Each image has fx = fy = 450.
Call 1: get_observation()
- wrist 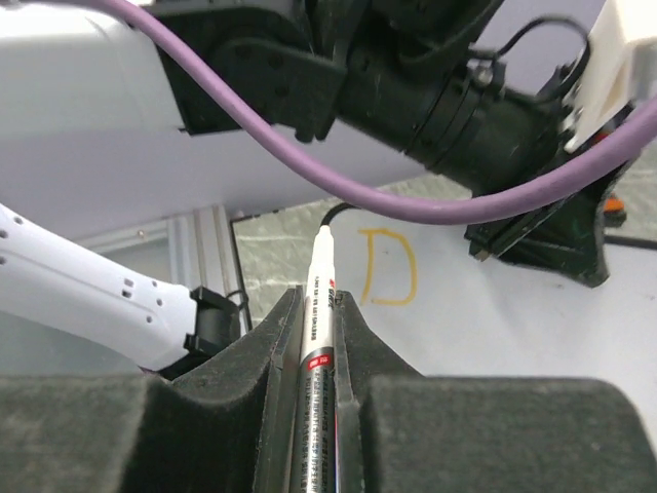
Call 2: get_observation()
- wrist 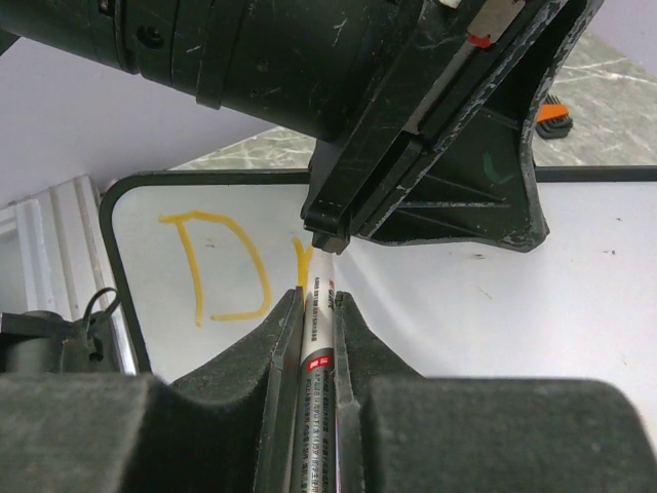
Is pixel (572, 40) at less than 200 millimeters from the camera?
yes
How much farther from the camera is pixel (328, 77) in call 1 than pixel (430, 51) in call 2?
101 millimeters
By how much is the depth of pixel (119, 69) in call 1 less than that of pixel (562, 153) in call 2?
329 millimeters
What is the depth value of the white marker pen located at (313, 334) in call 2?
approximately 107 millimeters
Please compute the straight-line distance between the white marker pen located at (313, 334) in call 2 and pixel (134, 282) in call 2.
approximately 128 millimeters
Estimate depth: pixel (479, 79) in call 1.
approximately 220 millimeters
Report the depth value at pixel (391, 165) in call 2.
approximately 124 millimeters
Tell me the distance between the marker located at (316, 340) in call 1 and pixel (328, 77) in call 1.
approximately 123 millimeters
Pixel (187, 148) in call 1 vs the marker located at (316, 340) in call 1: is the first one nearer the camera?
no
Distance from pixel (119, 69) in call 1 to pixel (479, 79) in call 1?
approximately 167 millimeters
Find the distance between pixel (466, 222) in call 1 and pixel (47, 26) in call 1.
approximately 178 millimeters
